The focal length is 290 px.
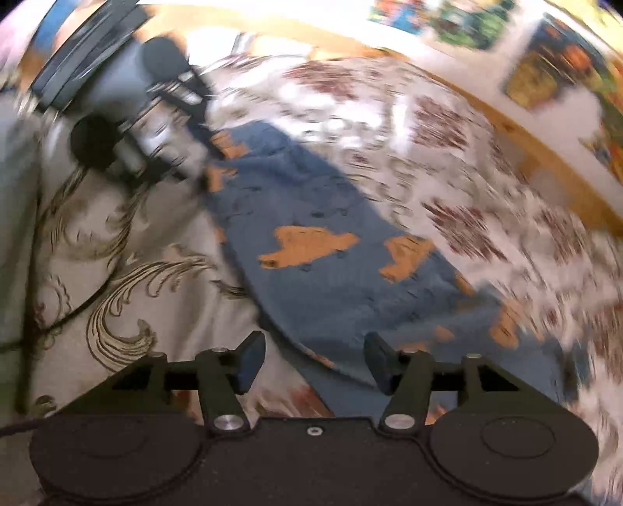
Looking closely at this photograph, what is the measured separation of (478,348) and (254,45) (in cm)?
63.7

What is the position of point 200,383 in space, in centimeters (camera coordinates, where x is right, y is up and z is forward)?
(-3.1, -3.1, 7.1)

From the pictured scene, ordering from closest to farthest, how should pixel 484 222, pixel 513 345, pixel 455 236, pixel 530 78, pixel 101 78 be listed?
pixel 101 78 → pixel 513 345 → pixel 455 236 → pixel 484 222 → pixel 530 78

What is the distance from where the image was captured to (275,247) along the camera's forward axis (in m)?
0.25

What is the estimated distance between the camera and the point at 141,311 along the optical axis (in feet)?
0.57

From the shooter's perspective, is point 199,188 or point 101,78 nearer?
point 101,78

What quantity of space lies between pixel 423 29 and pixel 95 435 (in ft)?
3.72

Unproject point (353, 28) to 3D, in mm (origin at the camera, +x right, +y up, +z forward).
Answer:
(146, 920, 830)

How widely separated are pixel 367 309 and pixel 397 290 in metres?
0.05

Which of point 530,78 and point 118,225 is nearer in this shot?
point 118,225

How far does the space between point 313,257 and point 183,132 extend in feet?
0.70

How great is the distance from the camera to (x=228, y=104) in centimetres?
32.9

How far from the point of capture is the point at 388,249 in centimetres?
29.5

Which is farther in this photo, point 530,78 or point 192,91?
point 530,78

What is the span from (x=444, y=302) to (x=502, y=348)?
7.2 centimetres

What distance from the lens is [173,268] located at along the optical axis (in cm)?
19.8

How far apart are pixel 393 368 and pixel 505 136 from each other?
0.87 meters

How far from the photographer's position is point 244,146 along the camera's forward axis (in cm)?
31.9

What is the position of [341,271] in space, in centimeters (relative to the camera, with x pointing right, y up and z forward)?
(2.3, -0.2, 25.7)

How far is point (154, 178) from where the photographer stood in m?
0.22

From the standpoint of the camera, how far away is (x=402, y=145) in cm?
52.4

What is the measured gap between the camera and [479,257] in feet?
1.21

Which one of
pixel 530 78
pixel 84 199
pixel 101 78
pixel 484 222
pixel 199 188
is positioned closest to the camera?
pixel 101 78
